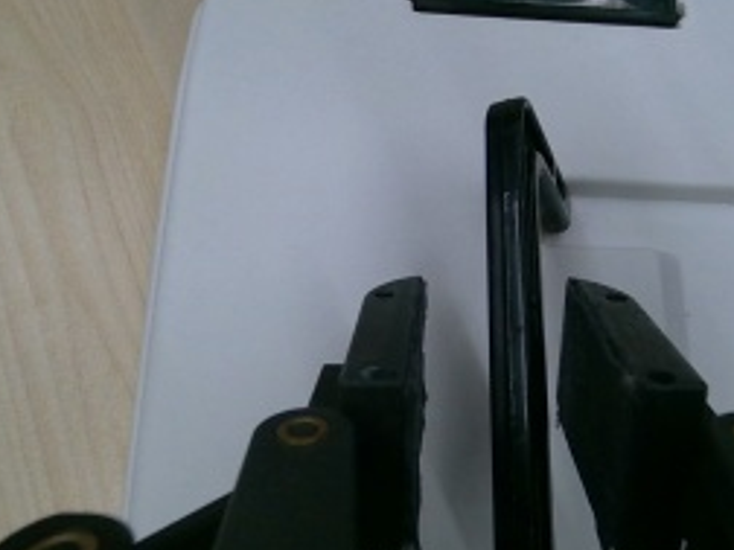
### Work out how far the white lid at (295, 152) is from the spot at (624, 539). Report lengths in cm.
Somewhere around 10.7 cm.

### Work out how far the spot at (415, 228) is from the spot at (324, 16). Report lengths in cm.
Somewhere around 5.9 cm.

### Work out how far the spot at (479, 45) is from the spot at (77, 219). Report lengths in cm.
Somewhere around 11.2 cm.

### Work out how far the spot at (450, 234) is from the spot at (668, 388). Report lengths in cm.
Somewhere around 8.0 cm.

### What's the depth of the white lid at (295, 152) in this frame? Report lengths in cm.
Roughly 14.8 cm.

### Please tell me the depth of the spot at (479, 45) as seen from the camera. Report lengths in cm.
Close to 15.4 cm.

